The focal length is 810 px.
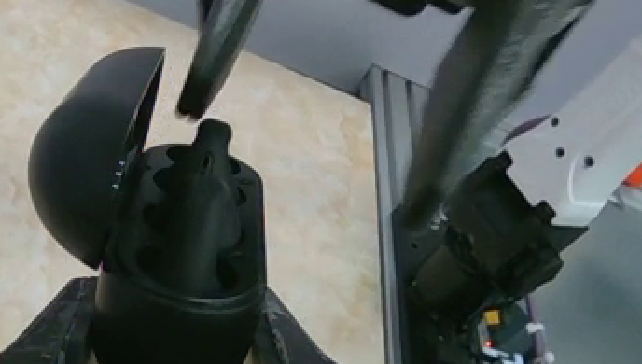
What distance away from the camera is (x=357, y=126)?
832 mm

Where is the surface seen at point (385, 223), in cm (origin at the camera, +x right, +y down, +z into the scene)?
(5.4, 3.7, 74.4)

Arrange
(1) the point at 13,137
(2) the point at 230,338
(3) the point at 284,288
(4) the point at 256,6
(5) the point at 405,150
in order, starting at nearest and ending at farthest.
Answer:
(2) the point at 230,338
(4) the point at 256,6
(1) the point at 13,137
(3) the point at 284,288
(5) the point at 405,150

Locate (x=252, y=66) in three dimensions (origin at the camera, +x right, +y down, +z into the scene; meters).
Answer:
(-0.070, -0.115, 0.811)

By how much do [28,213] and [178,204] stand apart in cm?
47.4

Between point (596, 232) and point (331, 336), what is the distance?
1.310ft

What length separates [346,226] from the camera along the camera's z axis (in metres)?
0.72

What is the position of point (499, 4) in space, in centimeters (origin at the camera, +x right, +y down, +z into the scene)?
(3.2, -3.3, 16.0)

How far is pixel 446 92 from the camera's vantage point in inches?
6.39

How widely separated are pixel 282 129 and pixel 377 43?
0.20 meters

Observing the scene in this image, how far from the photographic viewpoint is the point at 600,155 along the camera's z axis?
57.2 centimetres

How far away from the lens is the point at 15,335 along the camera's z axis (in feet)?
1.58

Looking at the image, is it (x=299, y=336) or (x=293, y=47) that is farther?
(x=293, y=47)

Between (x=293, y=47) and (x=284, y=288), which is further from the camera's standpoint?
(x=293, y=47)

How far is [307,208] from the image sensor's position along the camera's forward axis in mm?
706

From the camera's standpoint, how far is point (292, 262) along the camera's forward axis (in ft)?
2.14

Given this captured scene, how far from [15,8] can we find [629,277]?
2.151ft

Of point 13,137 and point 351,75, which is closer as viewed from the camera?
point 13,137

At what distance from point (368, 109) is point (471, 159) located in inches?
28.01

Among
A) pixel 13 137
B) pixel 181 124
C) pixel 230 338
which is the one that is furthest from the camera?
pixel 181 124

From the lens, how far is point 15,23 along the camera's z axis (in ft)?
2.22

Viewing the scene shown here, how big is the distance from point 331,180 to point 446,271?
149mm

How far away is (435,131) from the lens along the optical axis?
157 mm
